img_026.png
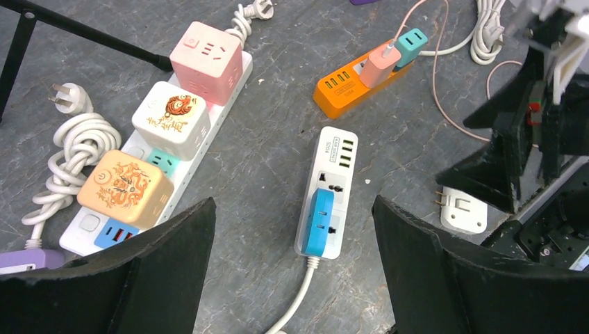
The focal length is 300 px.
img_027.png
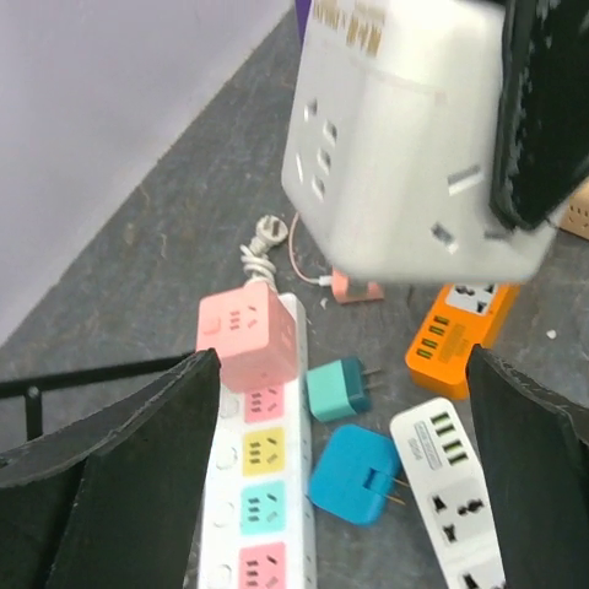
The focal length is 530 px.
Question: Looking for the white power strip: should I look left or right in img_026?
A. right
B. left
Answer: B. left

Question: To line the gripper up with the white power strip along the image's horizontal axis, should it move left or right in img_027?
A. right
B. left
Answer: A. right

